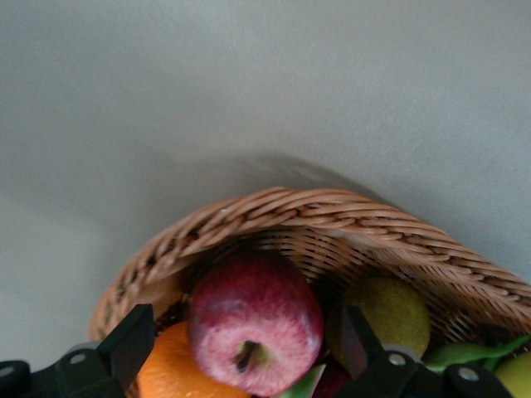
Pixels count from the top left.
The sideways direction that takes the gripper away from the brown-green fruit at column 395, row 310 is left.
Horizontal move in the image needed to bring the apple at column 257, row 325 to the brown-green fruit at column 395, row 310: right.
